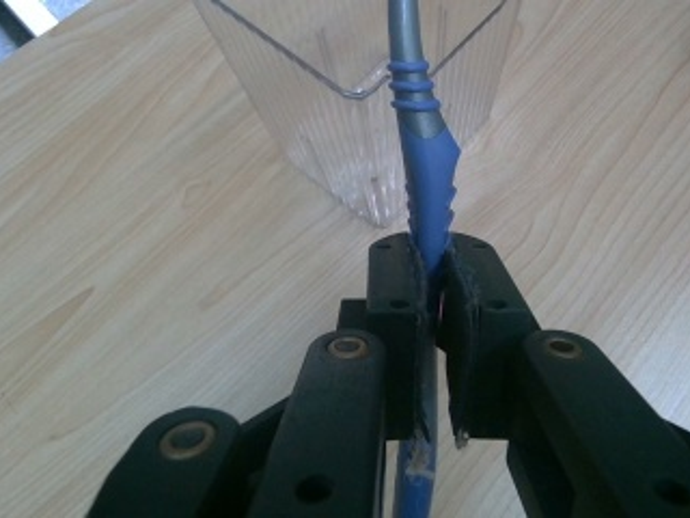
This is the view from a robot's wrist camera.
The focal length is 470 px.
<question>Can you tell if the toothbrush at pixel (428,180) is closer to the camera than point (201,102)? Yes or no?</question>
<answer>Yes</answer>
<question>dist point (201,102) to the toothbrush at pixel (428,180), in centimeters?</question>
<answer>25.1 cm</answer>
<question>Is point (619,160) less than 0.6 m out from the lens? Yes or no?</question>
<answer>Yes</answer>
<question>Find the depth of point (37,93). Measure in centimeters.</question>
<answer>32.3 cm</answer>
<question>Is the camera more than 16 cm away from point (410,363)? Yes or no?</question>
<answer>No</answer>
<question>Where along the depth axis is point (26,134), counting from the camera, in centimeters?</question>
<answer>31.0 cm</answer>
